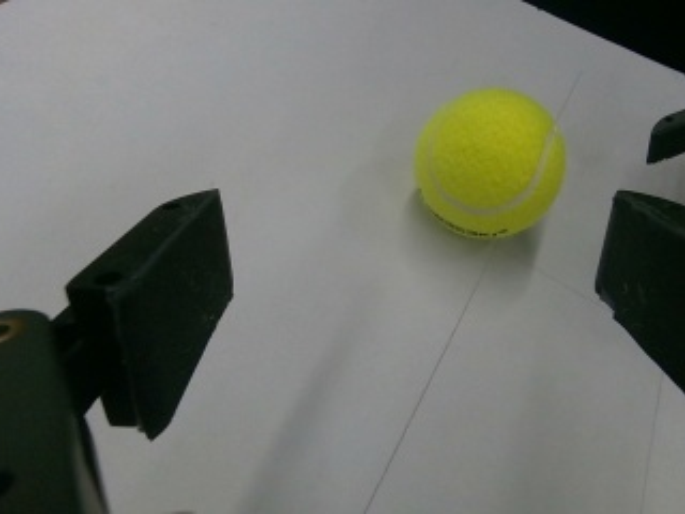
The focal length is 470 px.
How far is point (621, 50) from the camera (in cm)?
37.4
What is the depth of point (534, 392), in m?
0.19
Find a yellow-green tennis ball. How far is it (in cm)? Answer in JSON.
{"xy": [491, 144], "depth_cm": 18.2}
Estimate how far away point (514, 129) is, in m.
0.18
